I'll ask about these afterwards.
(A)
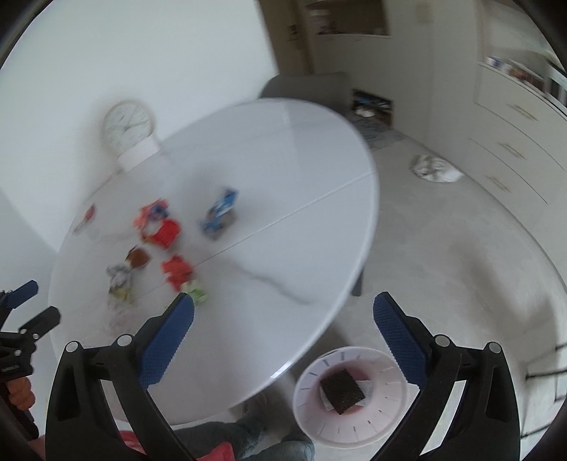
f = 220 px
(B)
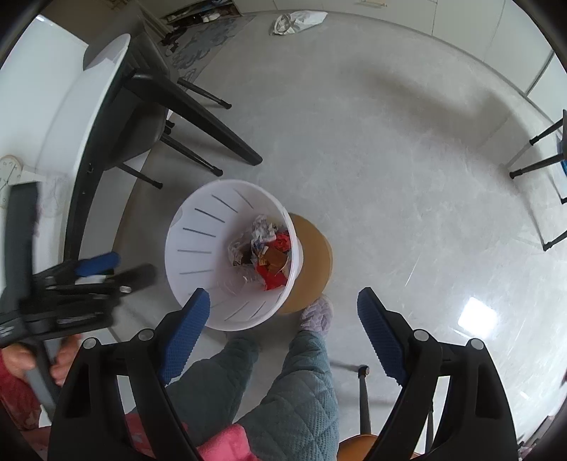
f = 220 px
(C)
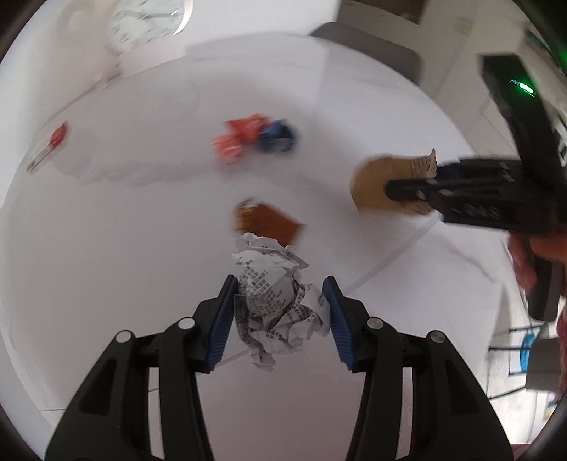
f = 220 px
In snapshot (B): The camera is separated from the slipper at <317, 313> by 750 mm.
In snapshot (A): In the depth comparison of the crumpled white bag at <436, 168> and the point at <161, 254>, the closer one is the point at <161, 254>.
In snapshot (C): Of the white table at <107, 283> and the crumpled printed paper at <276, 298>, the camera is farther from the white table.
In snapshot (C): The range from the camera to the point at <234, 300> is 104 mm.
